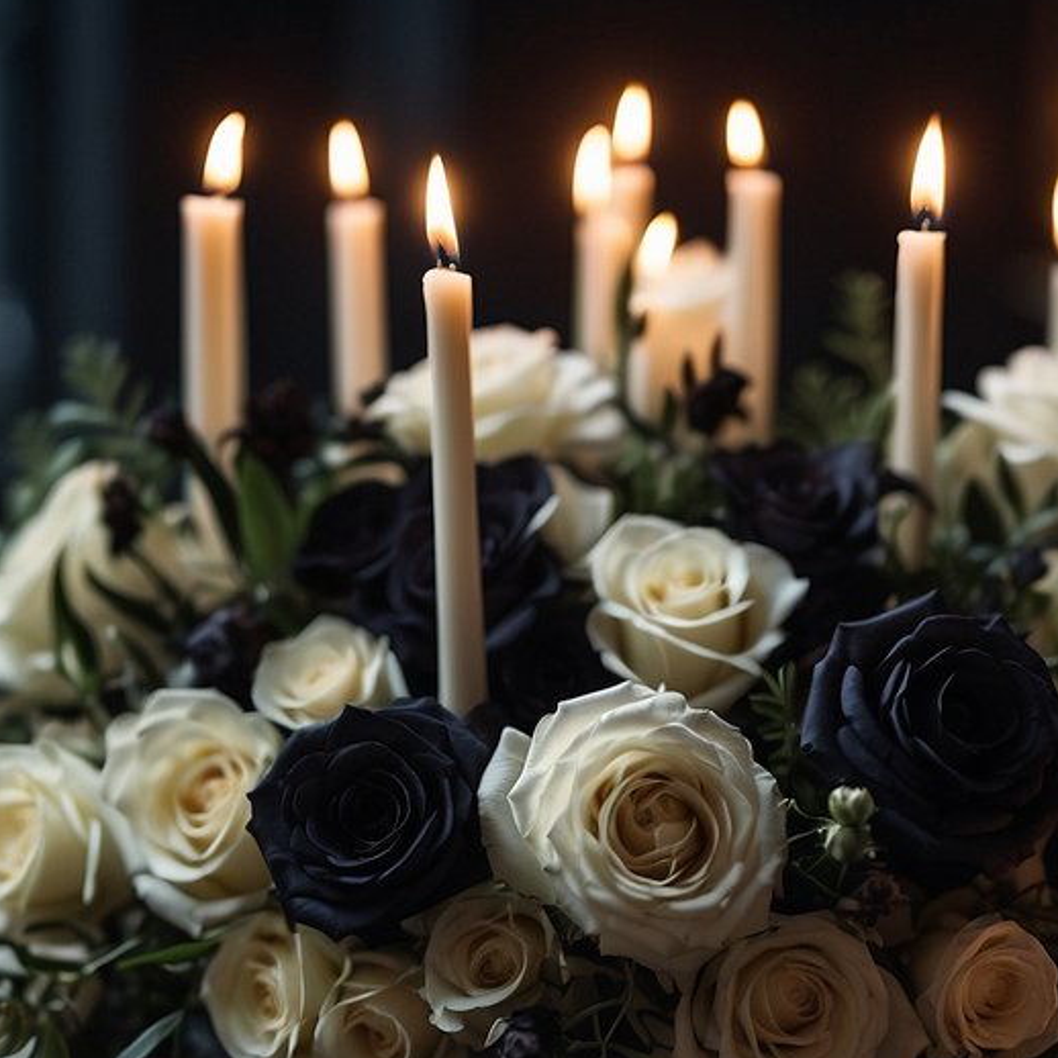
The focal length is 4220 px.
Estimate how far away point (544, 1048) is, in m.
1.219
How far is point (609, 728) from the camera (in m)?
1.203
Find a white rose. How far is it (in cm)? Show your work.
Position in the image: (638, 824)
Edges: (497, 752), (773, 895)
Size in pixels = sqrt((773 - 497)**2 + (895 - 752)**2) = 311 px
Actual size ~ 8.8 cm
Distance from the camera = focal length * actual size / size in pixels = 4220 * 8.8 / 311 = 119.4 cm
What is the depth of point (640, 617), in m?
1.265
